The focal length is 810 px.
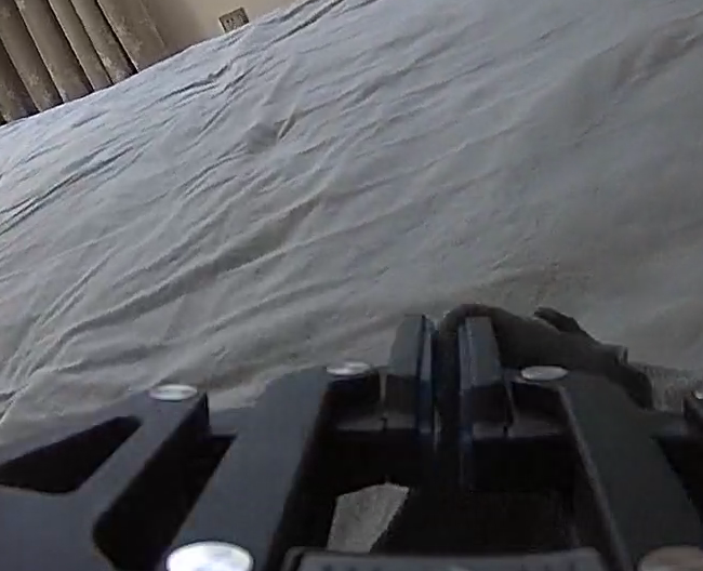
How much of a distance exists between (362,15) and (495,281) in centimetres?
75.6

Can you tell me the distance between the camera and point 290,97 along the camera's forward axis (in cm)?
85.9

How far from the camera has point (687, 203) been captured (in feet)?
1.218

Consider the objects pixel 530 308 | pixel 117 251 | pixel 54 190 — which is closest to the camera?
pixel 530 308

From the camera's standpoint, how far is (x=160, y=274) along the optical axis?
60.8cm

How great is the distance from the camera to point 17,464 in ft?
0.272

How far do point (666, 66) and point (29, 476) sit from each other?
0.510 meters

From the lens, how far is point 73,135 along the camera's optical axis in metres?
1.311

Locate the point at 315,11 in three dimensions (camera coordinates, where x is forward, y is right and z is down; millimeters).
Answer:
(1220, -62, -429)

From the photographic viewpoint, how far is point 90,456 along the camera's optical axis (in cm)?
8.8

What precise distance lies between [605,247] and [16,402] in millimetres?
399

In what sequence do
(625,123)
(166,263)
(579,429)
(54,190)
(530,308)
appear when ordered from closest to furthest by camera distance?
(579,429) → (530,308) → (625,123) → (166,263) → (54,190)

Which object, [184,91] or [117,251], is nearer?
[117,251]

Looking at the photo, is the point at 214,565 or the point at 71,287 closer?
the point at 214,565

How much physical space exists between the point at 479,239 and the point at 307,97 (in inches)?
17.42

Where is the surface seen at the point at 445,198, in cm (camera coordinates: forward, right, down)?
(50.0, 5.8, -5.4)

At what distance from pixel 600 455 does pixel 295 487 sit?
0.106ft

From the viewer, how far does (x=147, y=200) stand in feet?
2.591

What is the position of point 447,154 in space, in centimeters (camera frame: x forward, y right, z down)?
(55.4, 6.7, -9.1)

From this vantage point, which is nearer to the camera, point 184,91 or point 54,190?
point 54,190

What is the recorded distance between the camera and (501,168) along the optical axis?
495 mm

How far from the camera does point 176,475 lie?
88 mm
